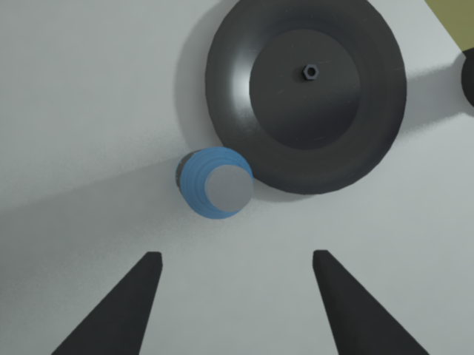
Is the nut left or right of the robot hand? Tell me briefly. Right, I think.
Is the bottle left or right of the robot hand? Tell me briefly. Left, I think.
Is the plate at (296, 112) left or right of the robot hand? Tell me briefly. Right, I think.
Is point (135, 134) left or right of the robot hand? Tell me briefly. Left, I think.
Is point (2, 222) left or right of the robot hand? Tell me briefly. Left, I think.
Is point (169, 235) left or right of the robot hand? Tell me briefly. Left, I think.
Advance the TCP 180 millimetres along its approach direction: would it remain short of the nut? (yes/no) Yes
